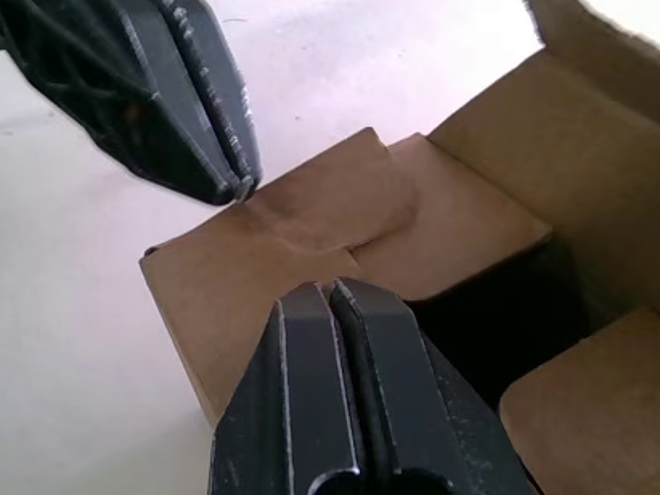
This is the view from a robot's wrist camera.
What is the depth value of pixel <394, 449>?
Options: 10.2 cm | 3.6 cm | 6.1 cm
=> 6.1 cm
What is the depth value of pixel <328, 224>?
Options: 47.9 cm | 12.1 cm | 24.1 cm
=> 12.1 cm
What is the depth value of pixel <233, 68>?
Options: 4.4 cm | 10.8 cm | 6.9 cm | 16.9 cm
=> 10.8 cm
What is the depth value of pixel <371, 388>?
Options: 3.6 cm | 6.9 cm
=> 6.9 cm
What is the depth value of pixel <90, 317>?
Options: 37.2 cm | 7.8 cm | 17.0 cm | 81.5 cm
=> 17.0 cm
What is the depth value of pixel <490, 97>?
Options: 3.4 cm | 6.5 cm | 1.8 cm | 12.3 cm
=> 12.3 cm
Tell me the distance between pixel <394, 449> and pixel <328, 224>.
Options: 6.6 cm | 4.5 cm
=> 6.6 cm
